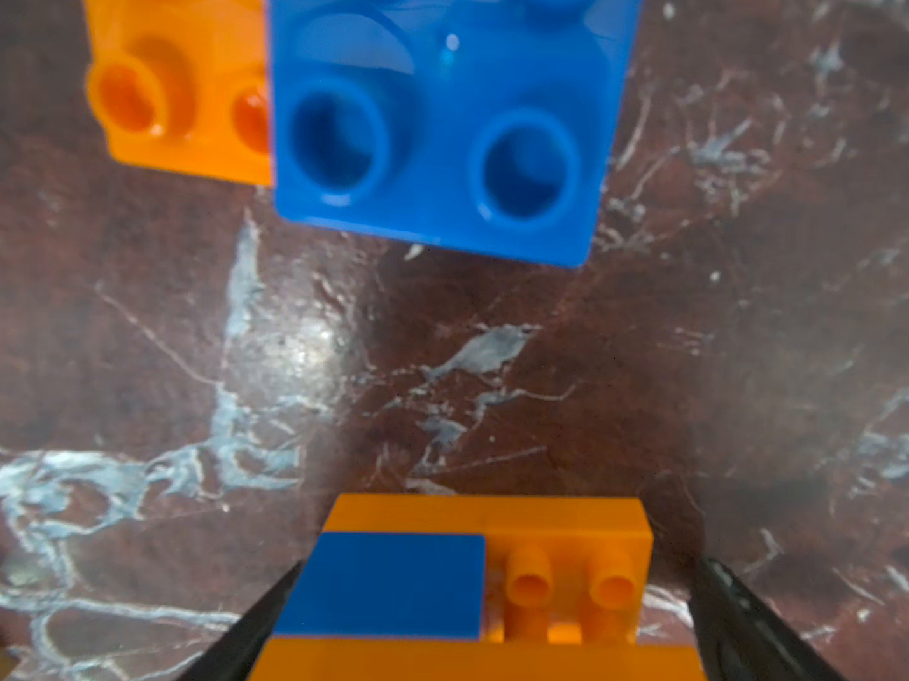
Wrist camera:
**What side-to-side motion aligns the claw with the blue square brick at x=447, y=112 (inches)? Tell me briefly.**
Should be 0.2 inches left.

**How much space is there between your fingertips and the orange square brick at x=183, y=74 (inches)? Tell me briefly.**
About 3.9 inches from the orange square brick at x=183, y=74.

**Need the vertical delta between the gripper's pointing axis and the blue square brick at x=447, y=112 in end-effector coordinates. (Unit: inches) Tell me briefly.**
The blue square brick at x=447, y=112 is 3.4 inches up.

